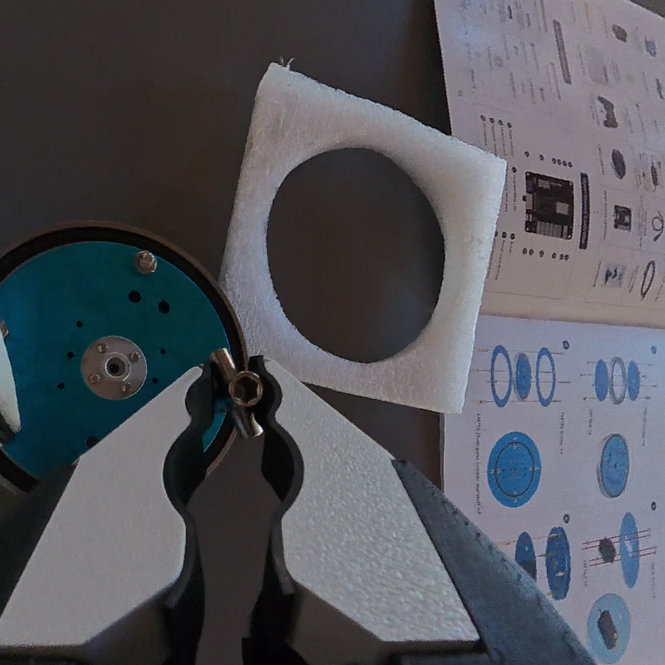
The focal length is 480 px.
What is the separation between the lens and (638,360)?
13.23 inches

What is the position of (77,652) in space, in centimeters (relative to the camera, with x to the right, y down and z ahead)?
(-3.3, 4.1, 5.2)

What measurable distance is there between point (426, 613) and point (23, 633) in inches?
2.19

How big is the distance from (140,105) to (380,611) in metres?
0.195

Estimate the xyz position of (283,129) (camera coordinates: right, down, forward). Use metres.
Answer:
(-0.023, -0.077, 0.205)

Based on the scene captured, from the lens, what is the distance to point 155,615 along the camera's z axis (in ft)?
0.194

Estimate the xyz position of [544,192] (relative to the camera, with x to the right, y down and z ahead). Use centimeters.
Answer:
(10.2, -6.7, 29.0)

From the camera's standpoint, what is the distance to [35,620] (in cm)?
5.4

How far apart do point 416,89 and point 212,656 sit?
0.275 m

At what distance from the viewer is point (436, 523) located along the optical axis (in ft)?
0.271

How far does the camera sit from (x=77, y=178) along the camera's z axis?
0.172m

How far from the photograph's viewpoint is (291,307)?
8.33 inches

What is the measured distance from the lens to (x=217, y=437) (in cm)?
15.3

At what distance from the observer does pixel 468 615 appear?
0.218ft

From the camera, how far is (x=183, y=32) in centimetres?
20.7
